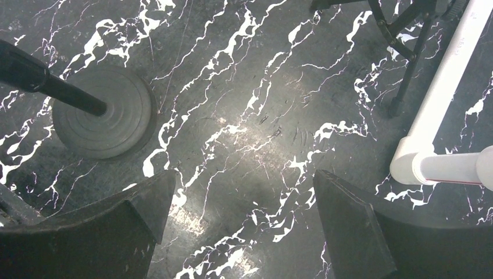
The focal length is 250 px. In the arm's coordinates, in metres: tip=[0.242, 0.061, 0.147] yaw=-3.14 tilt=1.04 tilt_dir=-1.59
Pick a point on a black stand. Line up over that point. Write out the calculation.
Black stand: at (105, 107)
Spot straight below the gripper: (238, 178)
Gap right in the picture: about -0.140 m
Gap up in the picture: about 0.073 m
Picture right, in the arm's axes = (cos(yaw), sin(yaw)) = (cos(-3.14), sin(-3.14)) = (-1.000, -0.002)
Picture up, in the arm's axes = (-sin(yaw), cos(yaw)) = (0.002, -1.000)
Move = gap right * picture right + gap up * picture up = -0.140 * (-1.000, -0.002) + 0.073 * (0.002, -1.000) = (0.140, -0.073) m
New position = tip + move = (0.242, 0.061) + (0.140, -0.073) = (0.382, -0.012) m
Distance to move = sqrt(0.140^2 + (-0.073)^2) = 0.158 m
Lined up already (within 0.02 m)? 0.158 >= 0.02, so no
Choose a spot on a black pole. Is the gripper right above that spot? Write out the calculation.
Black pole: at (24, 72)
Spot straight below the gripper: (238, 178)
Gap right in the picture: about -0.139 m
Gap up in the picture: about 0.063 m
Picture right, in the arm's axes = (cos(yaw), sin(yaw)) = (cos(-3.14), sin(-3.14)) = (-1.000, -0.002)
Picture up, in the arm's axes = (-sin(yaw), cos(yaw)) = (0.002, -1.000)
Move = gap right * picture right + gap up * picture up = -0.139 * (-1.000, -0.002) + 0.063 * (0.002, -1.000) = (0.139, -0.063) m
New position = tip + move = (0.242, 0.061) + (0.139, -0.063) = (0.381, -0.002) m
Distance to move = sqrt(0.139^2 + (-0.063)^2) = 0.153 m
Lined up (within 0.02 m)? 0.153 >= 0.02, so no
